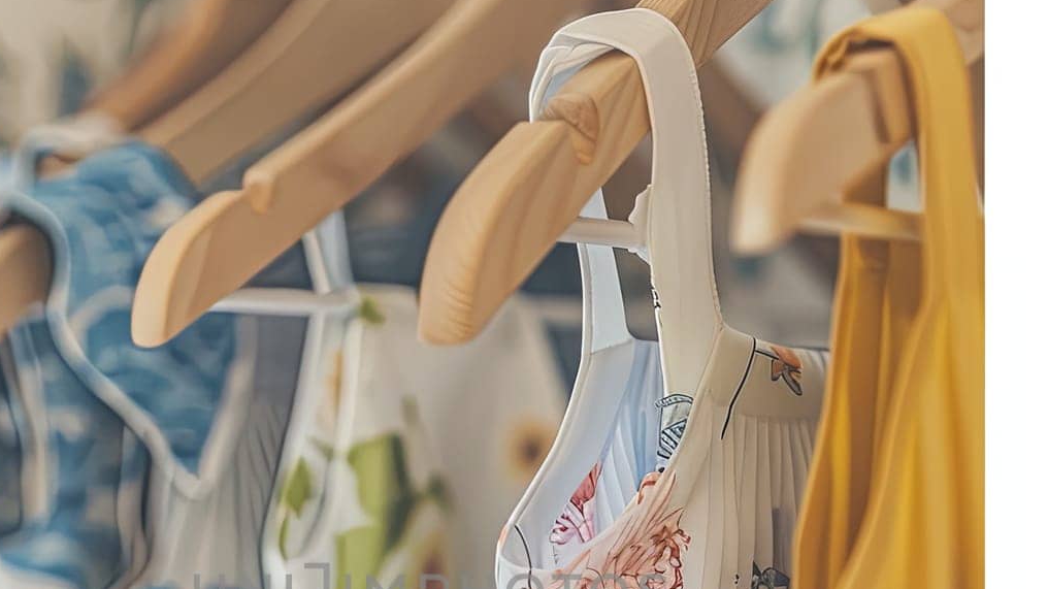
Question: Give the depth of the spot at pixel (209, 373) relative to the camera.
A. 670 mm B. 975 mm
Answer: B. 975 mm

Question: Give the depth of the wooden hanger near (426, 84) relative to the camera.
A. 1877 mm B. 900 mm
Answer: B. 900 mm

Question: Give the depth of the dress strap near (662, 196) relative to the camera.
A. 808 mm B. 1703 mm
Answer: A. 808 mm

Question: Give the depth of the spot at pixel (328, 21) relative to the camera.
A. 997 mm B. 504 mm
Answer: A. 997 mm

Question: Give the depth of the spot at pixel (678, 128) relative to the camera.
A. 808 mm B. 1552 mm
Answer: A. 808 mm

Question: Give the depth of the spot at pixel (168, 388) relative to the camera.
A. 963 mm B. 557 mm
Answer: A. 963 mm

